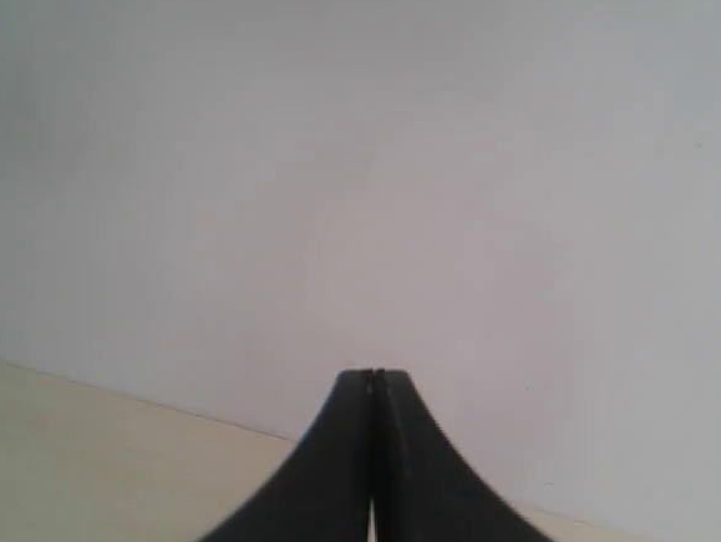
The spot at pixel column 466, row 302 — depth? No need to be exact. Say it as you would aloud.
seventy-three centimetres
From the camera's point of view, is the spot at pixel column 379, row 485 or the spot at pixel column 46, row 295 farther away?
the spot at pixel column 46, row 295
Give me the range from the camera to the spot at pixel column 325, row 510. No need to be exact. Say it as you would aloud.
seven centimetres
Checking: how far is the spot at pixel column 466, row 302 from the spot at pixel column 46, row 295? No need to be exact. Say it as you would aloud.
forty-eight centimetres
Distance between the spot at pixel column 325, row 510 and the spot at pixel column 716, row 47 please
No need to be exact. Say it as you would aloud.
seventy-three centimetres
